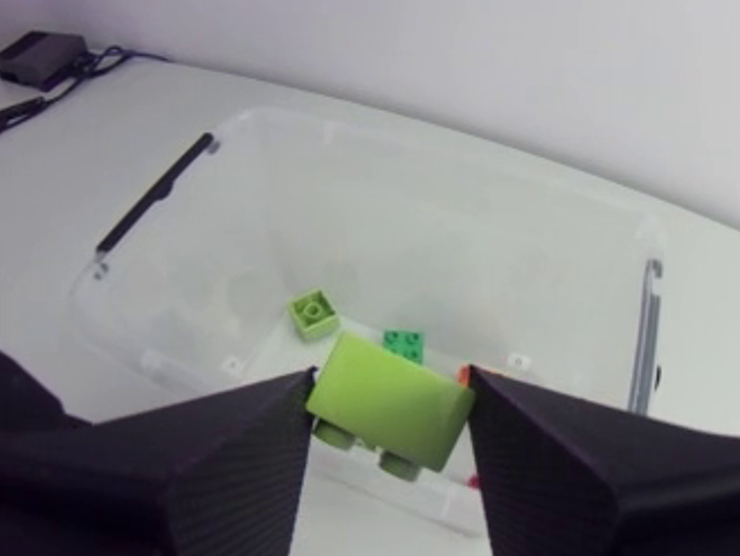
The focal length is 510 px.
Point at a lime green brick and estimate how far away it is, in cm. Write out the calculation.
Position in the image: (381, 395)
Opposite edges: (315, 378), (457, 440)
Apparent span = sqrt((457 - 315)**2 + (440 - 378)**2) = 155 px
Actual span ~ 3.0 cm
Distance from the camera = focal length * actual span / apparent span = 510 * 3.0 / 155 = 9.9 cm
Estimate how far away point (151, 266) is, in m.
0.279
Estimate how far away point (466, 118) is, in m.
0.597
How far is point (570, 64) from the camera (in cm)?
48.8
